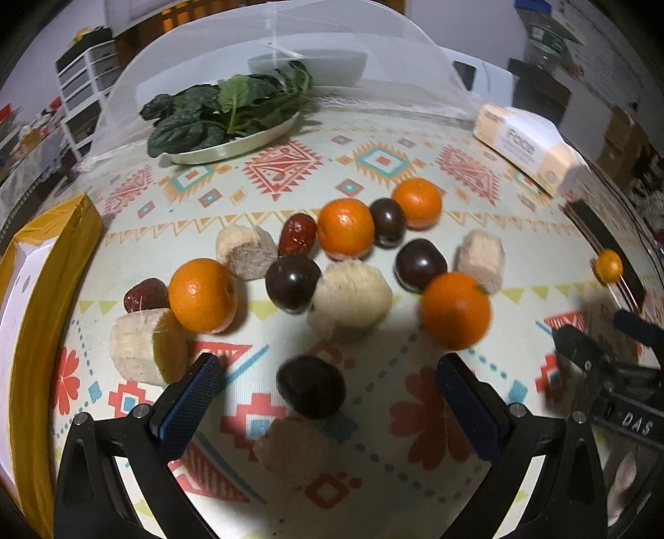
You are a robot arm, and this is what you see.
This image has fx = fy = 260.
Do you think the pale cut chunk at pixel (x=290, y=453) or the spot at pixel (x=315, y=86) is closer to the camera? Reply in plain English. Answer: Of the spot at pixel (x=315, y=86) and the pale cut chunk at pixel (x=290, y=453), the one nearer the lens is the pale cut chunk at pixel (x=290, y=453).
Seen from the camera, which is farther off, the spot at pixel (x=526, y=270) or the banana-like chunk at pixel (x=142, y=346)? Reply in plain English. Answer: Between the spot at pixel (x=526, y=270) and the banana-like chunk at pixel (x=142, y=346), the more distant from the lens is the spot at pixel (x=526, y=270).
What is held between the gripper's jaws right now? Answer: Nothing; the jaws are open
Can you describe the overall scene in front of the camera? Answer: A table with a colourful geometric pattern holds scattered orange citrus-like fruits, dark round items, wrinkled reddish-brown pieces and pale chunks. Behind them is a plate of leafy greens near a translucent cover, and two dark gripper jaws reach in from the bottom. Shelves and assorted clutter fill the background.
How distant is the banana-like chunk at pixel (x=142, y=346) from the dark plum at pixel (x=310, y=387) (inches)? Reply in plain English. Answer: Going straight from the dark plum at pixel (x=310, y=387) to the banana-like chunk at pixel (x=142, y=346) covers 2.8 inches.
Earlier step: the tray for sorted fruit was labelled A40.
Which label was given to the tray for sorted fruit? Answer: A40
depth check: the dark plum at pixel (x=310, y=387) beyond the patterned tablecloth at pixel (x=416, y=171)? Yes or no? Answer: No
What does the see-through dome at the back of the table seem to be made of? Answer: It seems to be made of thin, translucent mesh or netting.
